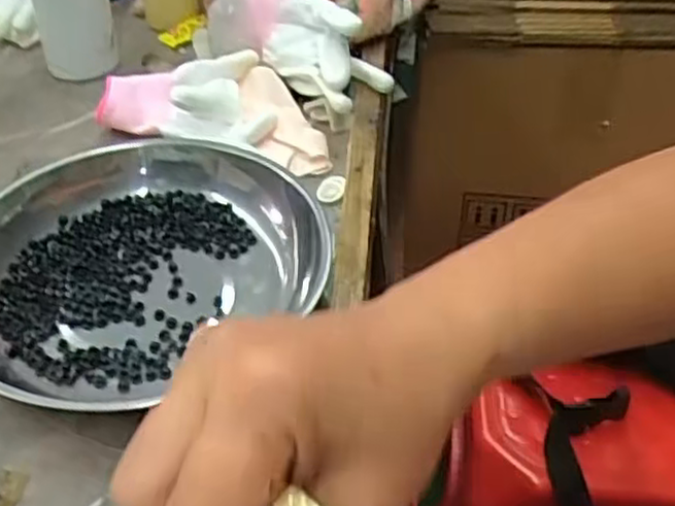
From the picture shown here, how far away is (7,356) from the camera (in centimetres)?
44.0

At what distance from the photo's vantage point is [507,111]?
0.790 meters

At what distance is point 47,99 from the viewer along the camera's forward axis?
2.153 feet

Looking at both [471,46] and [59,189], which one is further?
[471,46]

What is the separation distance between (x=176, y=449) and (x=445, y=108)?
0.651 metres

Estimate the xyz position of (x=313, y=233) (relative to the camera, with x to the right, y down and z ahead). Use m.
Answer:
(-0.014, -0.012, 0.464)

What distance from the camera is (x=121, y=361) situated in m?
0.437

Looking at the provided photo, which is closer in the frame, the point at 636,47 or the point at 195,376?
the point at 195,376

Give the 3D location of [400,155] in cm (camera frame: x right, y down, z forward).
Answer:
(7.0, -10.9, 87.7)

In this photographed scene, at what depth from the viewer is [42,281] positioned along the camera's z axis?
1.585ft

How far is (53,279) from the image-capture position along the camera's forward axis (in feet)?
1.592

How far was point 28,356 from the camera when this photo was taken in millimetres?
440

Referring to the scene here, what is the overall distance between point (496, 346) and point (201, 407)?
0.307 ft

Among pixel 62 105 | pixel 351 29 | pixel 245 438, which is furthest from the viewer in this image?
pixel 62 105

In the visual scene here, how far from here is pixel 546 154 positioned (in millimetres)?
824

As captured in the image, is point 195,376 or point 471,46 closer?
point 195,376

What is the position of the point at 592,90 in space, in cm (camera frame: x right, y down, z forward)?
(23.6, -15.2, 74.2)

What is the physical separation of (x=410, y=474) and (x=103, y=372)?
0.262 meters

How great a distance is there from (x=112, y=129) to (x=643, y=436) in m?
0.475

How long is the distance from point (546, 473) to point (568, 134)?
0.362 metres

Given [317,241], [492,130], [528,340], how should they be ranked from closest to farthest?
[528,340]
[317,241]
[492,130]

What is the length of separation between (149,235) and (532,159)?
465mm

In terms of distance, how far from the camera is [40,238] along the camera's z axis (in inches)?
20.05
